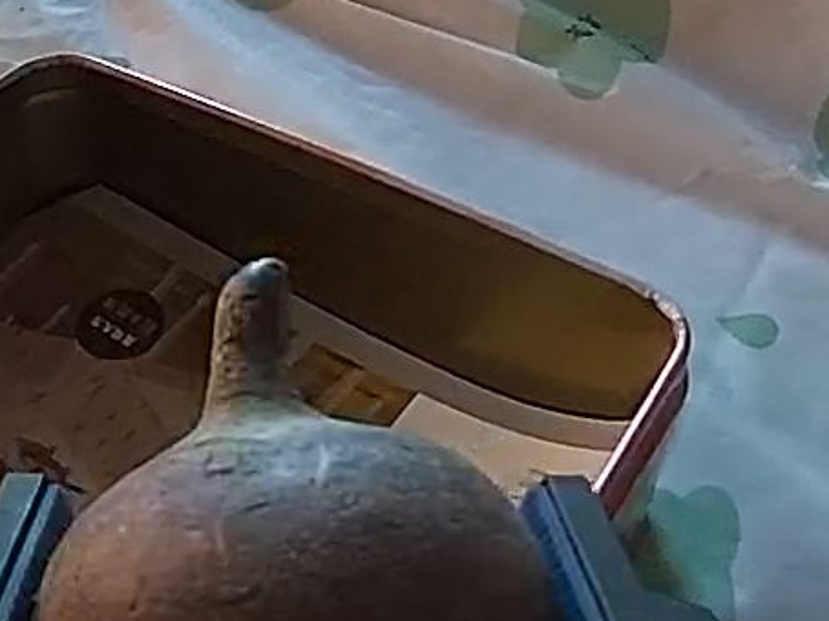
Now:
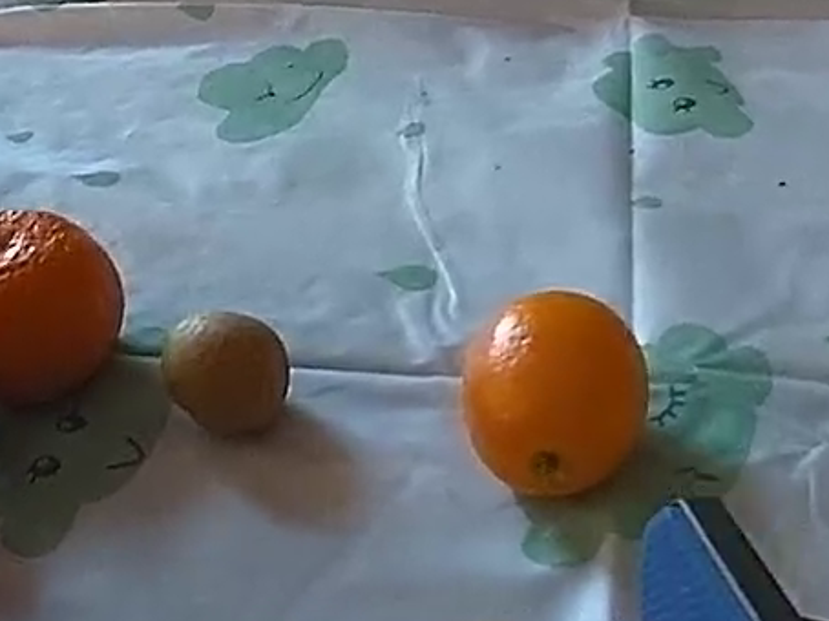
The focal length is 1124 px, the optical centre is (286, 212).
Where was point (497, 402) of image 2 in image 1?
out of view
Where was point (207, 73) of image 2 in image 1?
out of view
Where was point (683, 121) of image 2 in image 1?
out of view
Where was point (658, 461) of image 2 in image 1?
out of view
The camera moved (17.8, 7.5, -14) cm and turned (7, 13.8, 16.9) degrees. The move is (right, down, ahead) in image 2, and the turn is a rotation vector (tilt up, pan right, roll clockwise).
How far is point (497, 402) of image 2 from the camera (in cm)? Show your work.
In image 1: out of view, so can't triangulate
Estimated depth ≈ 19.8 cm
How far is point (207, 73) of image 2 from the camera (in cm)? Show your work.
In image 1: out of view, so can't triangulate
Estimated depth ≈ 37.1 cm
